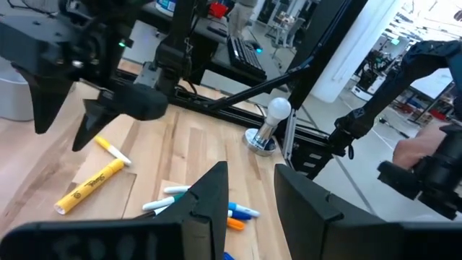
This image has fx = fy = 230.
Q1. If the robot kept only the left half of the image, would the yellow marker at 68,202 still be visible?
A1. yes

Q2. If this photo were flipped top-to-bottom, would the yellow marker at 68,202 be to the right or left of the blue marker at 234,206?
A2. left

